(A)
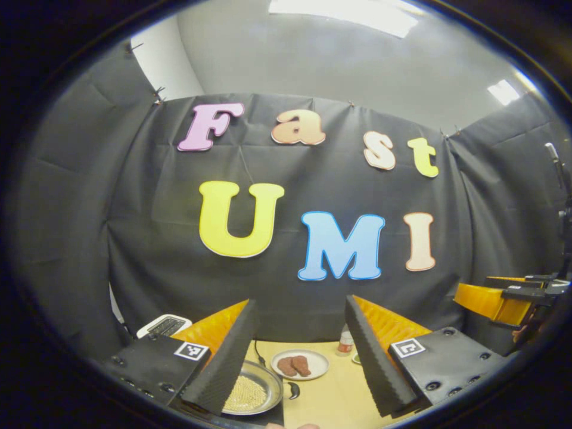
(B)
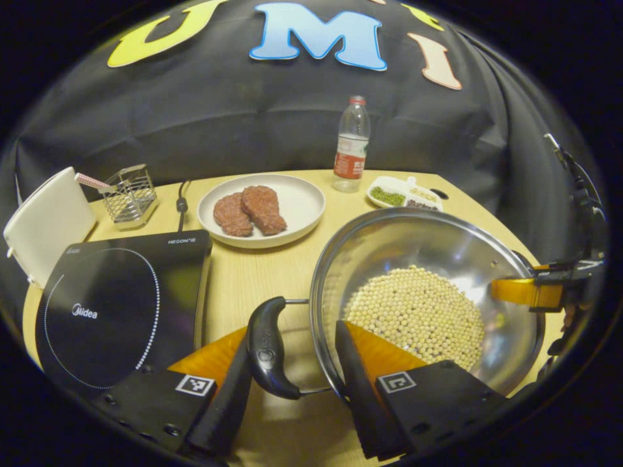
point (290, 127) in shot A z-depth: 825 mm
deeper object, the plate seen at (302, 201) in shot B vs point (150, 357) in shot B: the plate seen at (302, 201) in shot B
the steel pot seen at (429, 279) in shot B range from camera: 234 mm
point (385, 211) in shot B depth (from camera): 227 mm
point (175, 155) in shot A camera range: 749 mm
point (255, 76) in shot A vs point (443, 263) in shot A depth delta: 1049 mm
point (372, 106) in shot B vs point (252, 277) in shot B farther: point (372, 106) in shot B
